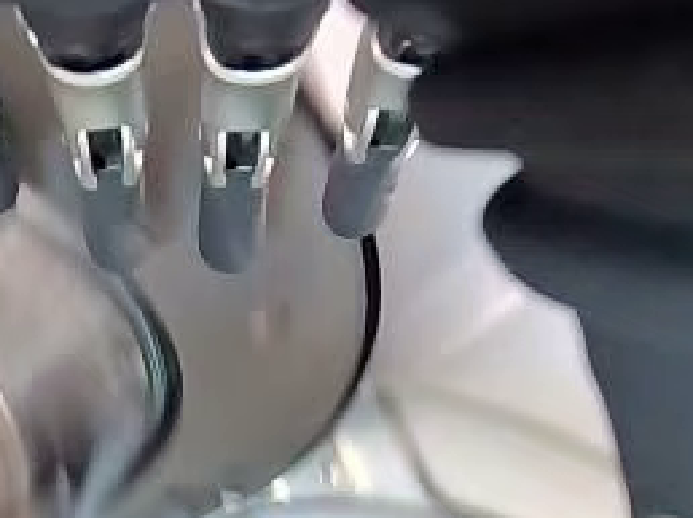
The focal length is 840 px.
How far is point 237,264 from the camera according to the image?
0.673 ft

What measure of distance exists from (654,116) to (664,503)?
4.0cm

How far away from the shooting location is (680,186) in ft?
0.195

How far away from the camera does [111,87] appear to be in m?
0.136

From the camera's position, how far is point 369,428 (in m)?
0.345

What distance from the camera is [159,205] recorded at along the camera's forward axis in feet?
0.707

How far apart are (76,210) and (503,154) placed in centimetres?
13.7

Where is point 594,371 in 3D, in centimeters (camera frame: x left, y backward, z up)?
(-2.1, -7.6, -1.0)

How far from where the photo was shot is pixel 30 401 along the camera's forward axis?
186 millimetres

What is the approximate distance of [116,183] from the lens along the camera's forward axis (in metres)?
0.175

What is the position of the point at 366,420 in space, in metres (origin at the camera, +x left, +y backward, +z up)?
(-0.009, -0.345, -0.065)

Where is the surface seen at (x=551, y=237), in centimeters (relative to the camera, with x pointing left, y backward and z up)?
(-1.5, -6.9, 0.1)

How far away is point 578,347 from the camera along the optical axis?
1.015ft

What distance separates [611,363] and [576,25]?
0.028m

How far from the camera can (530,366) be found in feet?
1.037
